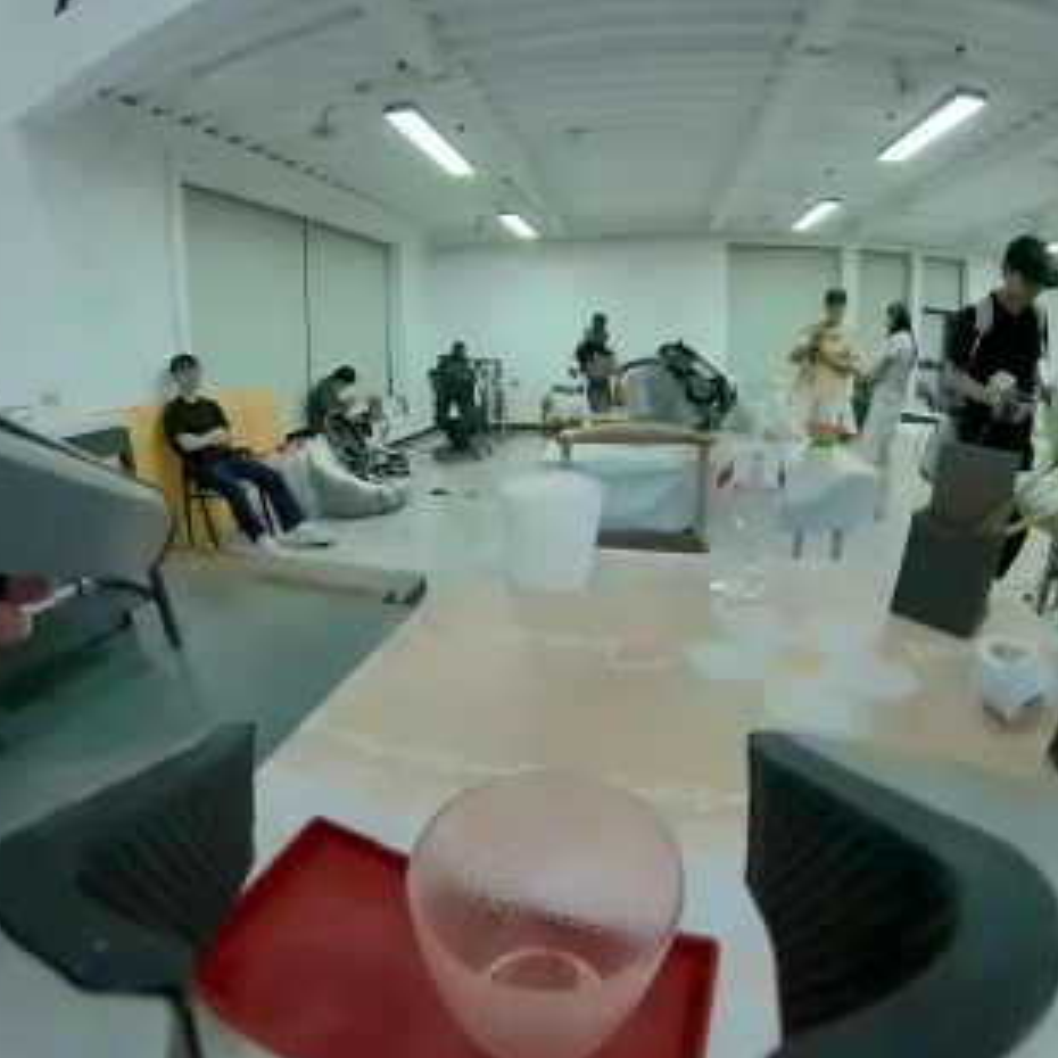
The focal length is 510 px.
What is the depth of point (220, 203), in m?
3.233
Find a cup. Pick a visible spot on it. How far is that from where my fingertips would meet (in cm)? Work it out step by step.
Where the fingertips would meet: pixel (462, 715), depth ≈ 10.7 cm
Cup: pixel (547, 513), depth ≈ 50.0 cm
Forward = object depth - fingertip depth = 50.0 - 10.7 = 39.3 cm
Right of the fingertips ≈ 5.9 cm
Down from the fingertips ≈ -1.4 cm
Straight-line distance = √(forward² + right² + down²) = √(39.3² + 5.9² + (-1.4)²) = 39.8 cm
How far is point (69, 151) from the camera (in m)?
2.061
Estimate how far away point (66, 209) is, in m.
2.129
